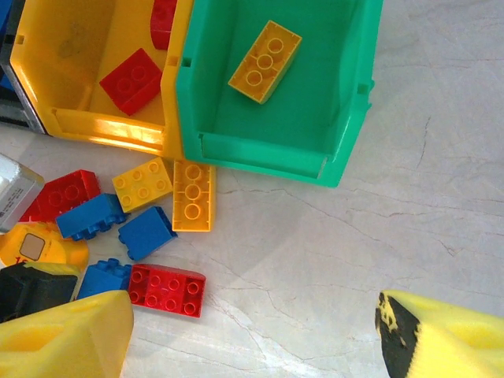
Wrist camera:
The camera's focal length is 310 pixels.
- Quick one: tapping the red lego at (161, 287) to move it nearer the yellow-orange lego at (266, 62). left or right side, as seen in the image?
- left
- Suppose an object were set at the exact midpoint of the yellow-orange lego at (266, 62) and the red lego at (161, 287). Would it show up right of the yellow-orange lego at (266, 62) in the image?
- no
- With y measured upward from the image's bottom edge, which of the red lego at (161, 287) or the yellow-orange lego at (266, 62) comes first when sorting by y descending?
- the yellow-orange lego
